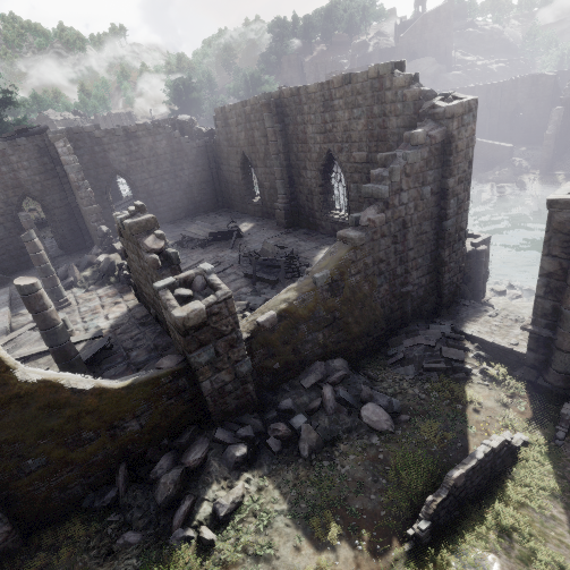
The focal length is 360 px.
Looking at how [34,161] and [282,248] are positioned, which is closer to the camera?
[282,248]

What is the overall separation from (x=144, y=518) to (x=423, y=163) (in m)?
12.1

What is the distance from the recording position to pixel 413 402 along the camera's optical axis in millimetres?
10203

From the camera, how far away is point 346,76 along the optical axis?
14.2 meters

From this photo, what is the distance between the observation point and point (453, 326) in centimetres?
1291

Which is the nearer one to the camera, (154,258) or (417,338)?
(154,258)

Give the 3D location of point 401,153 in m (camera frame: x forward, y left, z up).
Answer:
(11.41, -3.70, 4.13)

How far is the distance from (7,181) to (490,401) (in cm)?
2634

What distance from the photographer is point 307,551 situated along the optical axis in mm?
6745

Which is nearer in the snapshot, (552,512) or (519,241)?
(552,512)

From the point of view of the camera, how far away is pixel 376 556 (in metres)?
6.52

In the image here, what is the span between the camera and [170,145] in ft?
84.8

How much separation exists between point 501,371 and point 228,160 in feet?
69.5

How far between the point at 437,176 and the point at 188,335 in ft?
31.2

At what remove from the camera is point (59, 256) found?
2393 centimetres

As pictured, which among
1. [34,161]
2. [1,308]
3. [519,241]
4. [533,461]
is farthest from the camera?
[519,241]

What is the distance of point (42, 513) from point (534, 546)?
9.72 m

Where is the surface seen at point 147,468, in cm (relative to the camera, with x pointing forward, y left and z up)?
(855, 321, -433)

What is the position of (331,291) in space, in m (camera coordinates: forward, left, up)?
(10.86, -1.42, -0.21)

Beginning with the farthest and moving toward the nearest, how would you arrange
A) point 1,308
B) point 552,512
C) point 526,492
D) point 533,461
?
point 1,308, point 533,461, point 526,492, point 552,512

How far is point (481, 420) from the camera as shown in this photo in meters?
9.47

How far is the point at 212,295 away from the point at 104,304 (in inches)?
360

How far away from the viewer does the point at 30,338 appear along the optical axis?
12.7 m
